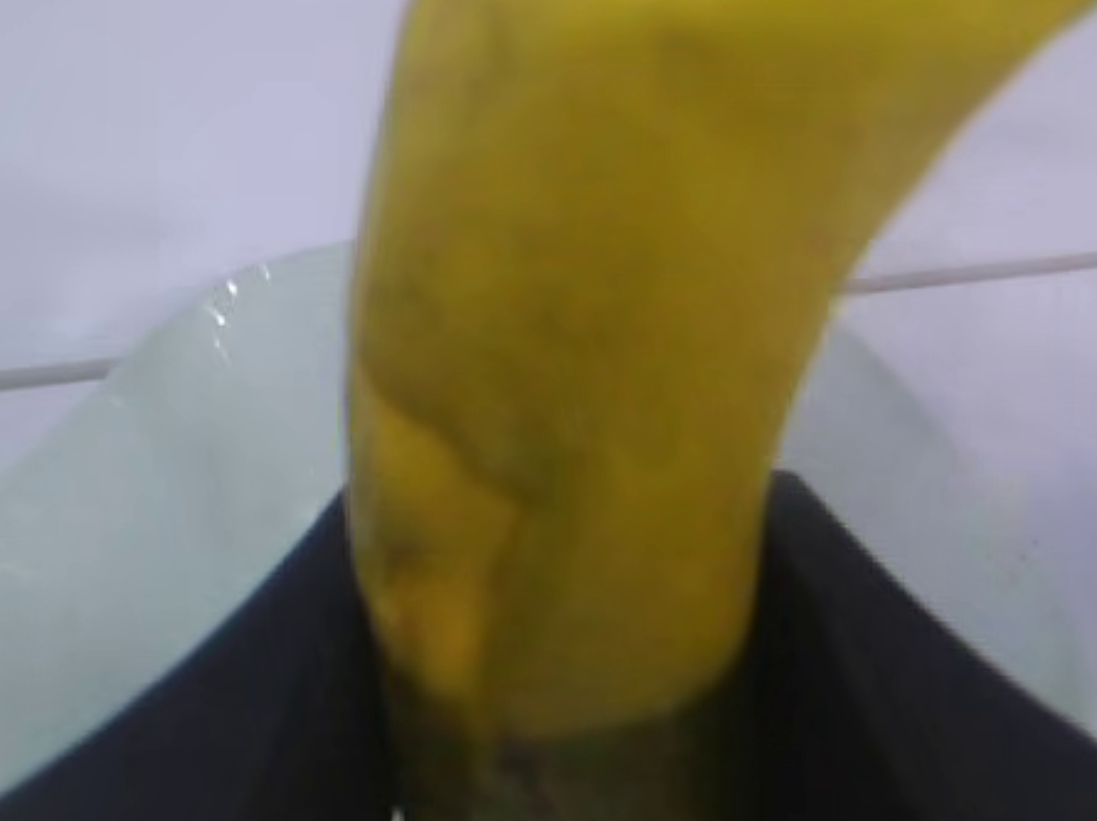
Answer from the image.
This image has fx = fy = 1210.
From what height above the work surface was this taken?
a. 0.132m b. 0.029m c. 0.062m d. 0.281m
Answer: d. 0.281m
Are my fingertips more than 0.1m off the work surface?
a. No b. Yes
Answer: b. Yes
